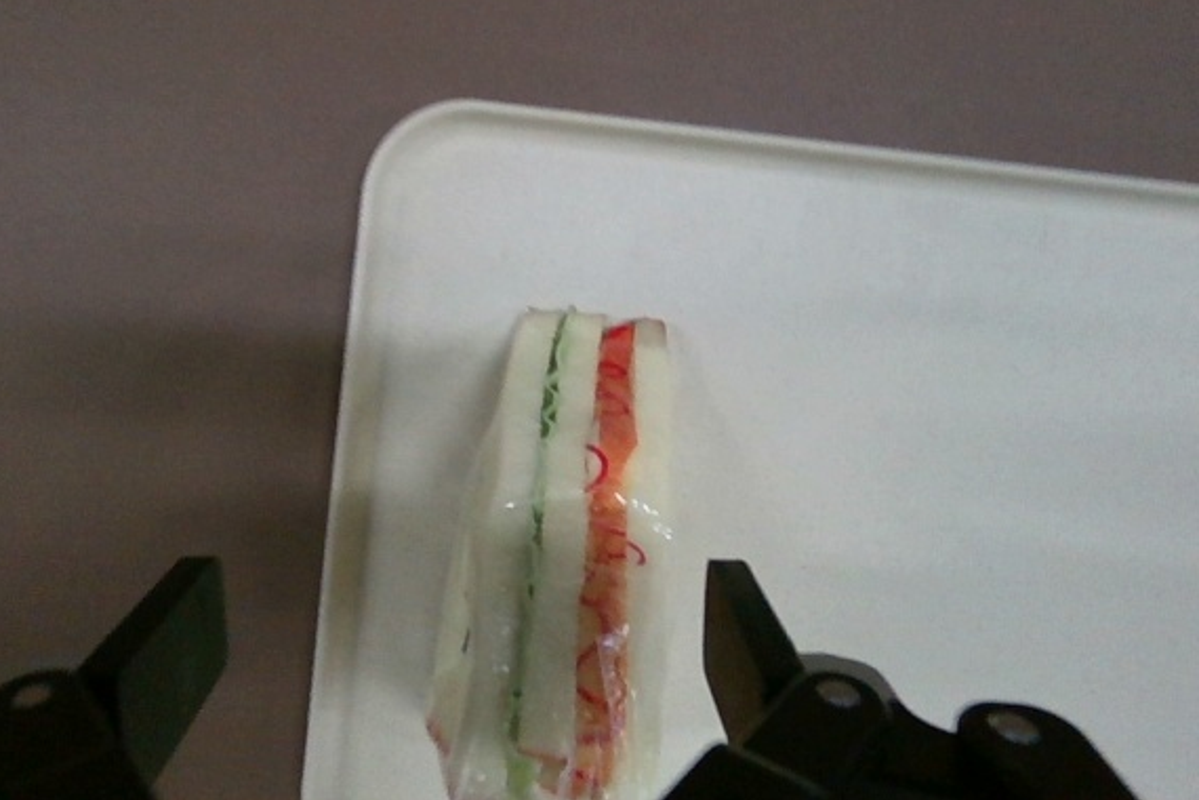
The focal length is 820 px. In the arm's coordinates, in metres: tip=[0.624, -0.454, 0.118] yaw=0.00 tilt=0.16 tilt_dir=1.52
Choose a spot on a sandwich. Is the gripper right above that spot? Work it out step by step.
Sandwich: pixel (568, 552)
Going straight down, the gripper lands at: (480, 522)
Offset right in the image ≈ 0.022 m
Offset up in the image ≈ -0.006 m
Image right, in the arm's axes = (cos(yaw), sin(yaw)) = (cos(0.00), sin(0.00)) = (1.000, 0.000)
Image up, in the arm's axes = (-sin(yaw), cos(yaw)) = (0.000, 1.000)
Move = offset right × image right + offset up × image up = 0.022 × (1.000, 0.000) + (-0.006) × (0.000, 1.000) = (0.022, -0.006) m
Goal = tip + move = (0.624, -0.454) + (0.022, -0.006) = (0.646, -0.460) m
Distance to move = √(0.022² + (-0.006)²) = 0.023 m
Lined up (within 0.02 m)? 0.023 ≥ 0.02, so no
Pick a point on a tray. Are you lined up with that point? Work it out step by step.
Tray: pixel (949, 361)
Going straight down, the gripper lands at: (480, 522)
Offset right in the image ≈ 0.158 m
Offset up in the image ≈ 0.032 m
Image right, in the arm's axes = (cos(yaw), sin(yaw)) = (cos(0.00), sin(0.00)) = (1.000, 0.000)
Image up, in the arm's axes = (-sin(yaw), cos(yaw)) = (0.000, 1.000)
Move = offset right × image right + offset up × image up = 0.158 × (1.000, 0.000) + 0.032 × (0.000, 1.000) = (0.158, 0.032) m
Goal = tip + move = (0.624, -0.454) + (0.158, 0.032) = (0.782, -0.422) m
Distance to move = √(0.158² + 0.032²) = 0.161 m
Lined up (within 0.02 m)? 0.161 ≥ 0.02, so no
